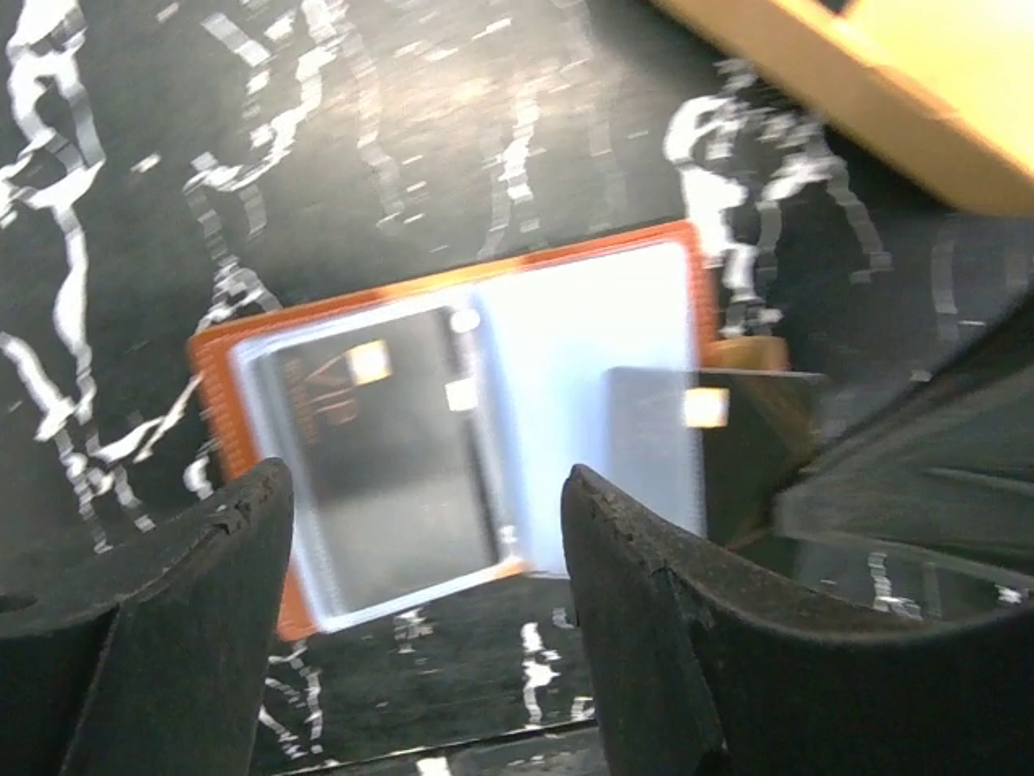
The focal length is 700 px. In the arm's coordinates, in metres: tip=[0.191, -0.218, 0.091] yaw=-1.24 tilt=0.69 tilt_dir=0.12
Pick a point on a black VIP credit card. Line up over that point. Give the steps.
Black VIP credit card: at (374, 387)
Spot straight below the gripper: (392, 415)
Error right in the image ~ -0.006 m
Error up in the image ~ 0.008 m
Image right, in the arm's axes = (cos(yaw), sin(yaw)) = (cos(-1.24), sin(-1.24)) = (0.325, -0.946)
Image up, in the arm's axes = (-sin(yaw), cos(yaw)) = (0.946, 0.325)
Move = error right * image right + error up * image up = -0.006 * (0.325, -0.946) + 0.008 * (0.946, 0.325) = (0.006, 0.008) m
New position = tip + move = (0.191, -0.218) + (0.006, 0.008) = (0.197, -0.210) m
Distance to move = sqrt(0.006**2 + 0.008**2) = 0.010 m
Lined up to begin with (within 0.02 m)? 0.010 < 0.02, so yes
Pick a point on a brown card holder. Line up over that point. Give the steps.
Brown card holder: at (217, 340)
Spot straight below the gripper: (392, 415)
Error right in the image ~ -0.051 m
Error up in the image ~ 0.022 m
Image right, in the arm's axes = (cos(yaw), sin(yaw)) = (cos(-1.24), sin(-1.24)) = (0.325, -0.946)
Image up, in the arm's axes = (-sin(yaw), cos(yaw)) = (0.946, 0.325)
Move = error right * image right + error up * image up = -0.051 * (0.325, -0.946) + 0.022 * (0.946, 0.325) = (0.004, 0.055) m
New position = tip + move = (0.191, -0.218) + (0.004, 0.055) = (0.195, -0.163) m
Distance to move = sqrt(0.004**2 + 0.055**2) = 0.055 m
Lined up to begin with (within 0.02 m)? 0.055 >= 0.02, so no
